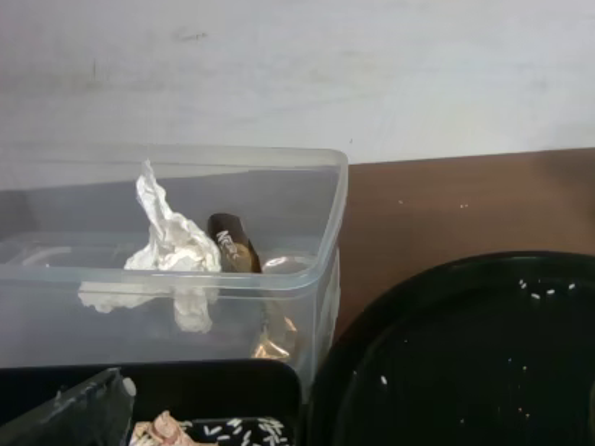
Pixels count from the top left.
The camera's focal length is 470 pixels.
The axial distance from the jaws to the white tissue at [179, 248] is 9.4 inches.
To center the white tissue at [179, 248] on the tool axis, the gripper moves 5.5 inches left and 3.9 inches down.
